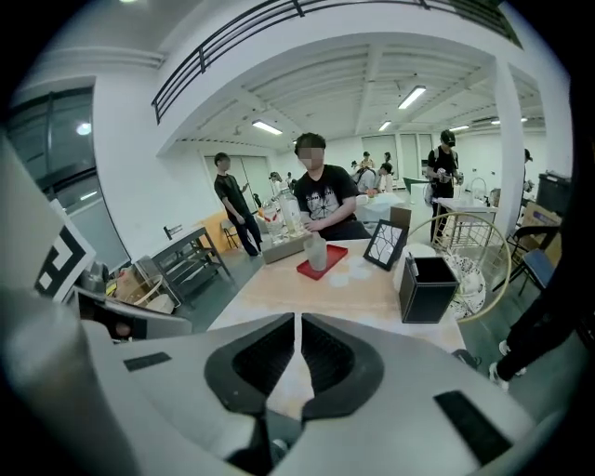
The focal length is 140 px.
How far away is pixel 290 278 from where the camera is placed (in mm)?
479

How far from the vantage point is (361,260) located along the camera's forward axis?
467 millimetres

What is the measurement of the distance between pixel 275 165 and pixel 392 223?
6.018 meters

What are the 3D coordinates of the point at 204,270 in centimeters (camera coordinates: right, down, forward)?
(-146.0, 45.1, 194.6)

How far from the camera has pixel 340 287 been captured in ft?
1.257

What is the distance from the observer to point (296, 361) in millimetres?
226

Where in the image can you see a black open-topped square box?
(428, 289)

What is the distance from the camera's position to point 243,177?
4.063m

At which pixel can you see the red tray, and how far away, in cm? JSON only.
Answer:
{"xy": [337, 259], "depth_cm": 49.8}

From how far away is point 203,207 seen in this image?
113.16 inches

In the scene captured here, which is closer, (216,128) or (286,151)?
(216,128)

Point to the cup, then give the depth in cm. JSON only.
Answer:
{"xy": [316, 254], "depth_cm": 44.4}

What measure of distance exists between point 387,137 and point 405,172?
165.0cm

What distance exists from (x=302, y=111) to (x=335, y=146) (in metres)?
2.729

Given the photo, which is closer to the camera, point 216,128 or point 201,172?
point 216,128

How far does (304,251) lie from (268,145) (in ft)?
18.204

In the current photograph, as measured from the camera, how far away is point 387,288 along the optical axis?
0.329m

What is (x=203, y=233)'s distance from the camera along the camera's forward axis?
4.868 ft

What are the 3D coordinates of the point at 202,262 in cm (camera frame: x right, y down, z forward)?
(-151.4, 33.9, 197.9)

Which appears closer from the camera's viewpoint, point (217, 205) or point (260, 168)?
point (217, 205)
